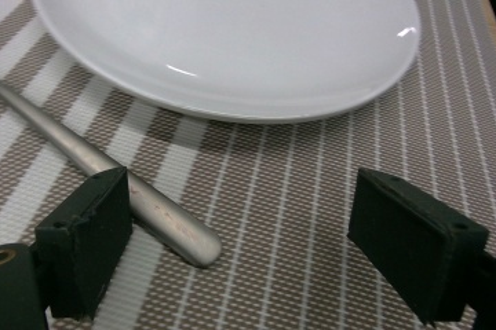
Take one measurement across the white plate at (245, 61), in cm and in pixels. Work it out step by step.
True span ≈ 14.6 cm
Opposite edges: (79, 61), (412, 61)
Span in pixels = 412 − 79 = 333 px
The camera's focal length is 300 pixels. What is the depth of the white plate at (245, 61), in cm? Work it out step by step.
Depth = focal length × true span ÷ span in pixels = 300 × 14.6 ÷ 333 = 13.2 cm
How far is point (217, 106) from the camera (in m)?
0.116
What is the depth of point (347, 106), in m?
0.118
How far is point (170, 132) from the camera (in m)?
0.125
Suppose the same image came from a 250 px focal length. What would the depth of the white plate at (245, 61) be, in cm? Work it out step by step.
Depth = focal length × true span ÷ span in pixels = 250 × 14.6 ÷ 333 = 11.0 cm
